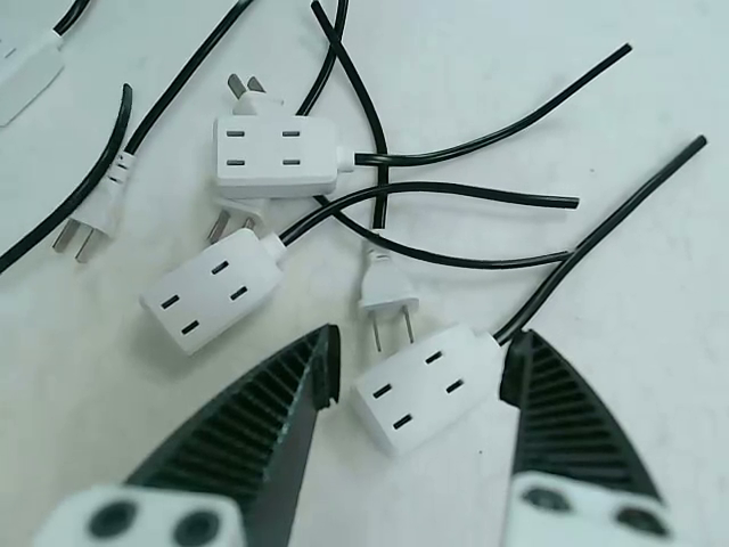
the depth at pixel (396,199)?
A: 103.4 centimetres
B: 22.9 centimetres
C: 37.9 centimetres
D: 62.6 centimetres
B
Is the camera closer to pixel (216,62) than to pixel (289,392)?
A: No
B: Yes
A
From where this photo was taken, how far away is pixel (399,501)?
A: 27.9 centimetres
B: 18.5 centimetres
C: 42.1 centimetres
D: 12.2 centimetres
B
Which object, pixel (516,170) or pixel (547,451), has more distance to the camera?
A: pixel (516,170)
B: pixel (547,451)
A
